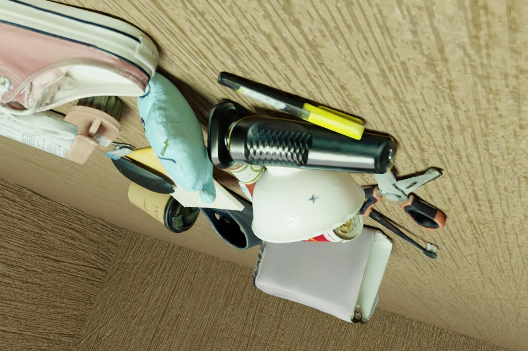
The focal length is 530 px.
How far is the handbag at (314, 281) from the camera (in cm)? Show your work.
Opposite edges: (253, 274), (383, 274)
Real span parallel to the image plane ≈ 21.0 cm
Span in the image = 383 - 253 = 130 px
Distance = focal length × real span / span in the image = 530 × 21.0 / 130 = 85.6 cm
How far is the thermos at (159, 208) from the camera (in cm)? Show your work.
Opposite edges: (127, 192), (194, 224)
Real span parallel to the image plane ≈ 14.1 cm
Span in the image = √((194 - 127)² + (224 - 192)²) = 74 px
Distance = focal length × real span / span in the image = 530 × 14.1 / 74 = 101.0 cm
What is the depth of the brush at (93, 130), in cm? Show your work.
Opposite edges: (82, 98), (82, 164)
Real span parallel to the image plane ≈ 7.8 cm
Span in the image = 164 - 98 = 66 px
Distance = focal length × real span / span in the image = 530 × 7.8 / 66 = 62.6 cm
